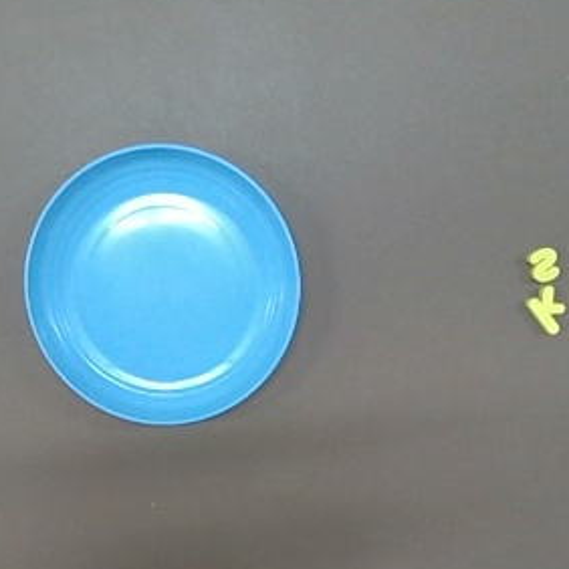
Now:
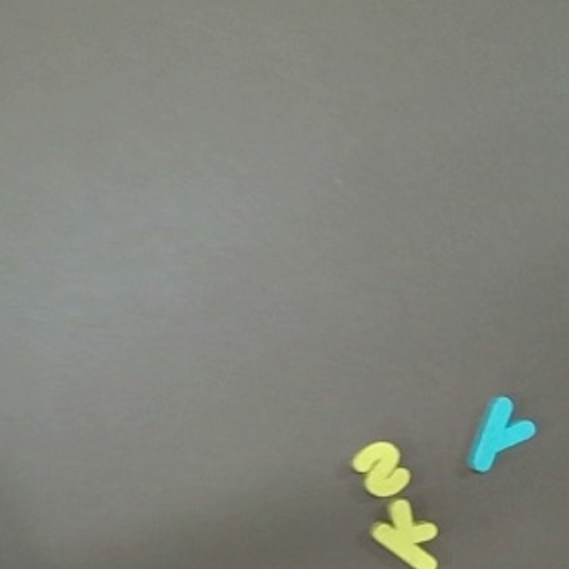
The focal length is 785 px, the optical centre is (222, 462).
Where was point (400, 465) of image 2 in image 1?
[555, 264]
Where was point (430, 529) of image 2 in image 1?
[562, 308]
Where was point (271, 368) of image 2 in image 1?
[497, 188]
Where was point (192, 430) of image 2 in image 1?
[440, 216]
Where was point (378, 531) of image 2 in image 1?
[531, 302]
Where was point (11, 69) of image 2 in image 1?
out of view
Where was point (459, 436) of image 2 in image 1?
out of view
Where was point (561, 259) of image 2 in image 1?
out of view
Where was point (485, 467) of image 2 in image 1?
out of view
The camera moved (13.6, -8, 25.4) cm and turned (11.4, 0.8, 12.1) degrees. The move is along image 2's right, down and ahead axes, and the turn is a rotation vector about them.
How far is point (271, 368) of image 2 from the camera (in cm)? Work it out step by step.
In image 1: (497, 188)
Lens distortion: small
Corrected for the turn = (497, 188) rotated by (-11.4, -0.8, -12.1) degrees = (427, 307)
Disparity in x = 427 - 271 = 156 px
Pixels from centre = 427 - 222 = 205 px
Depth = (focal length * move right - pixels from centre * move ahead) / disparity = (785 * 13.6 - 205 * 25.4) / 156 = (10676 - 5207) / 156 = 5469 / 156 = 35.1 cm
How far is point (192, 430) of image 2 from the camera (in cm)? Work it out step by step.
In image 1: (440, 216)
Lens distortion: small
Corrected for the turn = (440, 216) rotated by (-11.4, -0.8, -12.1) degrees = (381, 342)
Disparity in x = 381 - 192 = 189 px
Pixels from centre = 381 - 222 = 159 px
Depth = (focal length * move right - pixels from centre * move ahead) / disparity = (785 * 13.6 - 159 * 25.4) / 189 = (10676 - 4038.6) / 189 = 6637.4 / 189 = 35.1 cm
